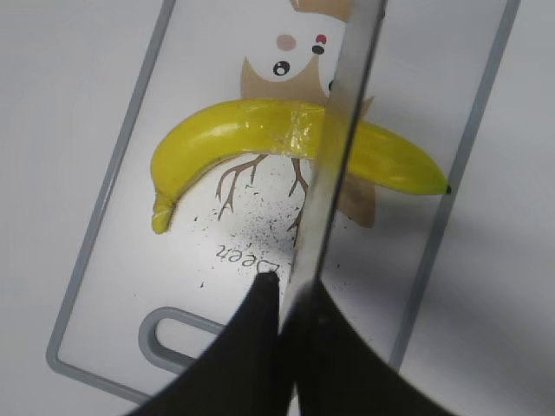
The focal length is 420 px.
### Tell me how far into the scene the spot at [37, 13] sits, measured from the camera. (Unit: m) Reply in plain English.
The range from the camera to the spot at [37, 13] is 0.296 m.

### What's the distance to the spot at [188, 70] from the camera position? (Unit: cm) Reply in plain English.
The range from the camera to the spot at [188, 70] is 28.6 cm.

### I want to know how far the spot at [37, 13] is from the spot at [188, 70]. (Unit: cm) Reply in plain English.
Measured in 3D, the distance from the spot at [37, 13] to the spot at [188, 70] is 11.4 cm.

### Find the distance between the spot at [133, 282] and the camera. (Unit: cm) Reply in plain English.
The z-distance from the camera to the spot at [133, 282] is 28.9 cm.

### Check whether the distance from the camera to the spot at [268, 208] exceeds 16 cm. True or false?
true

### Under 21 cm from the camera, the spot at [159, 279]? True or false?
false

